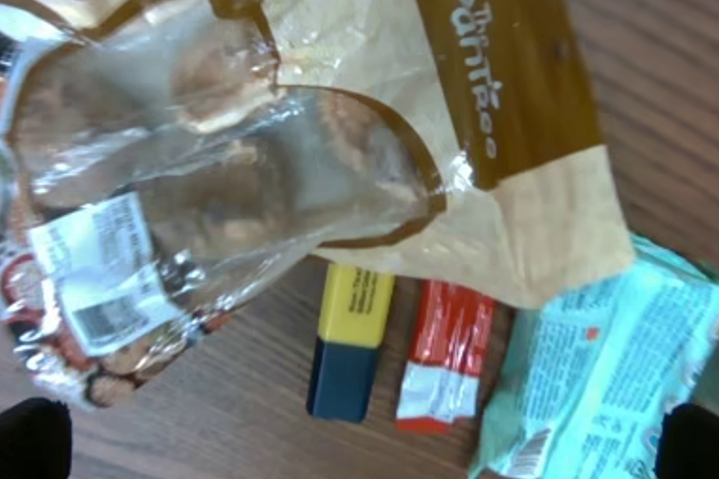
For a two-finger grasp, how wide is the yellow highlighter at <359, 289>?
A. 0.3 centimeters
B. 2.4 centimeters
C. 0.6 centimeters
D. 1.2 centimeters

B.

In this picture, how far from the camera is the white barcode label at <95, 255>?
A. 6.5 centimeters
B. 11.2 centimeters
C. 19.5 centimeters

C.

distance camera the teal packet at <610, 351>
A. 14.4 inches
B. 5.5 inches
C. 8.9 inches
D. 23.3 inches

C.

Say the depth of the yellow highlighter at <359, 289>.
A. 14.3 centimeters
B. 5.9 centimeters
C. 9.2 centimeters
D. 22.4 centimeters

D.

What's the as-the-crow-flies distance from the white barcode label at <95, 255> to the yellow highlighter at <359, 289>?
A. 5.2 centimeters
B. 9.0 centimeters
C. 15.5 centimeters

B.

